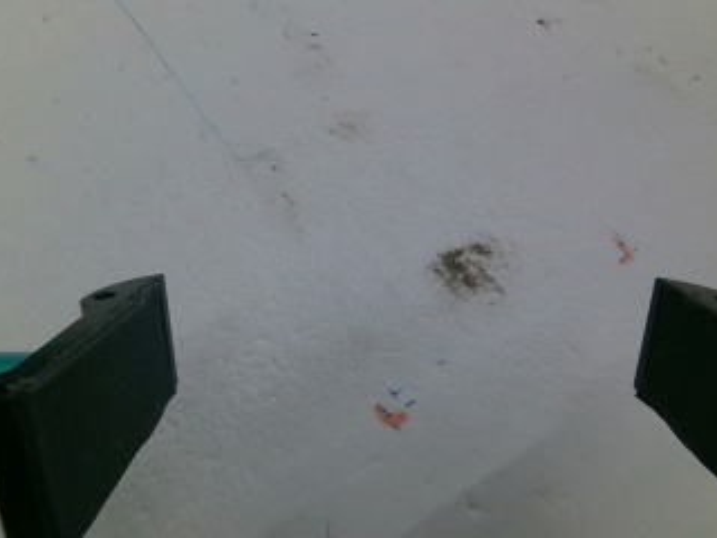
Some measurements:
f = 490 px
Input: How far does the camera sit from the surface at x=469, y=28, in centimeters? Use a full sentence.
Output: The camera sees the surface at x=469, y=28 at a depth of 23.7 centimeters.
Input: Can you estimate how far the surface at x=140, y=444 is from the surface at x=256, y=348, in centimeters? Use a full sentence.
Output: Taking depth into account, the surface at x=256, y=348 and the surface at x=140, y=444 are 5.9 centimeters apart.
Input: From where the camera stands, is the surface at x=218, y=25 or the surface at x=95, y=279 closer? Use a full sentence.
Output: Comparing the surface at x=218, y=25 and the surface at x=95, y=279, the smaller distance from the camera belongs to the surface at x=95, y=279.
